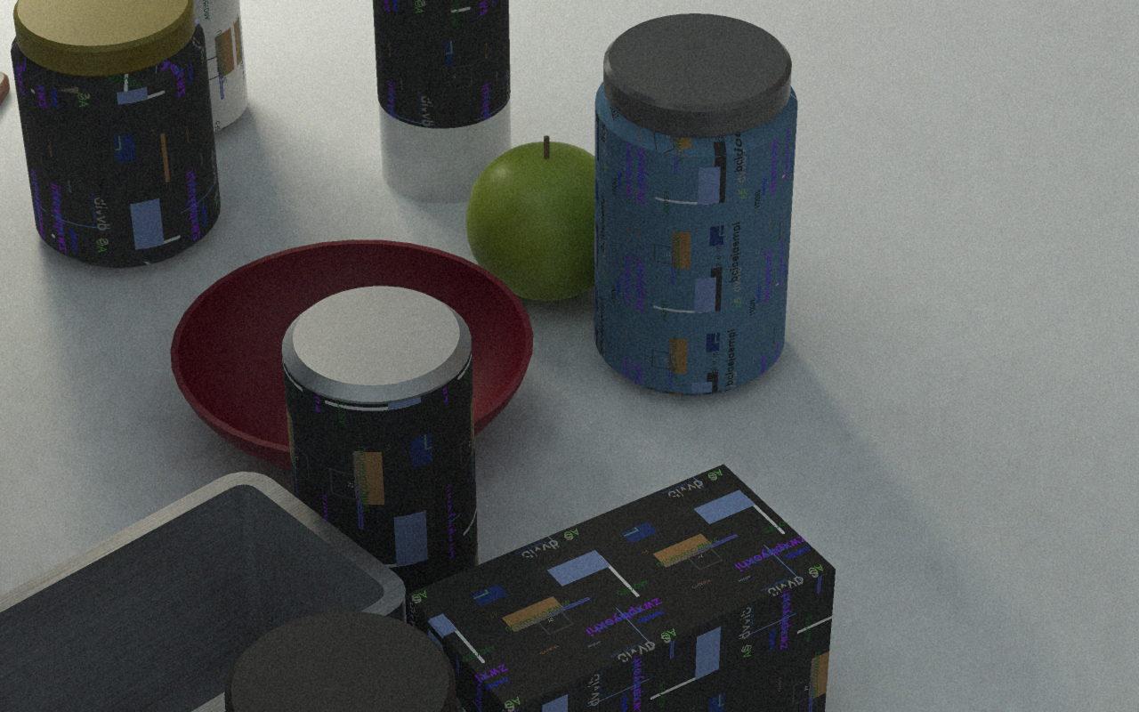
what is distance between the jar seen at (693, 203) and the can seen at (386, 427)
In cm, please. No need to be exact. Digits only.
19
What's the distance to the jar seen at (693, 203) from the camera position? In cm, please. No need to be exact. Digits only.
105
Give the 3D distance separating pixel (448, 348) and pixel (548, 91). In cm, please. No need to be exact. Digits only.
39
